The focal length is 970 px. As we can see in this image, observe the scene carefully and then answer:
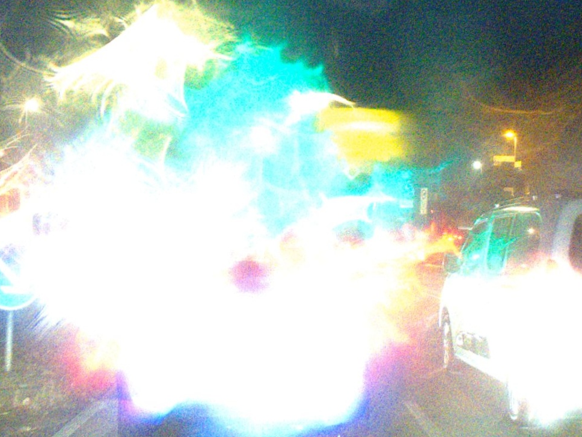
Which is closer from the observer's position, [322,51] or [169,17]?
[169,17]

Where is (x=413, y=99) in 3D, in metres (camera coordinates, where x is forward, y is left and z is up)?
(43.25, -5.47, 5.06)

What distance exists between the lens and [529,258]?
7.05 meters

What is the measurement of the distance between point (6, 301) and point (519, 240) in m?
4.65

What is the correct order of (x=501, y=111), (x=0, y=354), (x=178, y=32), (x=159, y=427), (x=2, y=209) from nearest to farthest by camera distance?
(x=159, y=427), (x=0, y=354), (x=178, y=32), (x=501, y=111), (x=2, y=209)

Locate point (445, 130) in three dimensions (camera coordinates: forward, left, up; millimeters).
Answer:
(39325, -6250, 3404)

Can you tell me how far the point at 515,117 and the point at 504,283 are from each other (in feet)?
112

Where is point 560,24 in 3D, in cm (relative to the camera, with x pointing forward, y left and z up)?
(690, -192, 131)

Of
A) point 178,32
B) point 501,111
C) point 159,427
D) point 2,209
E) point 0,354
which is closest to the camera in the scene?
point 159,427

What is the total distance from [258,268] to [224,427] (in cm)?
96

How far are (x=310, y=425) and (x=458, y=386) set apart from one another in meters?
3.96

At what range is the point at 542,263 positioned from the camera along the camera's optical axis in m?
7.59

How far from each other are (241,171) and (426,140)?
37890 mm

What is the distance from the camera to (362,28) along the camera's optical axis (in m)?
43.1

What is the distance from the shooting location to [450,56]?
42.9 metres

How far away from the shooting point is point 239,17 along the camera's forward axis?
19.4ft

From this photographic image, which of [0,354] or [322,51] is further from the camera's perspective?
[322,51]

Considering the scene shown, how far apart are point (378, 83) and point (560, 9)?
121ft

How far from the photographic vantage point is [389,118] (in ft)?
143

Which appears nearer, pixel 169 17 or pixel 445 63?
pixel 169 17

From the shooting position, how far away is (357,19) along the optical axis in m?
42.9

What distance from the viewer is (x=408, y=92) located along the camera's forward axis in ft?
142

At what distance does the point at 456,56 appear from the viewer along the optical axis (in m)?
42.9
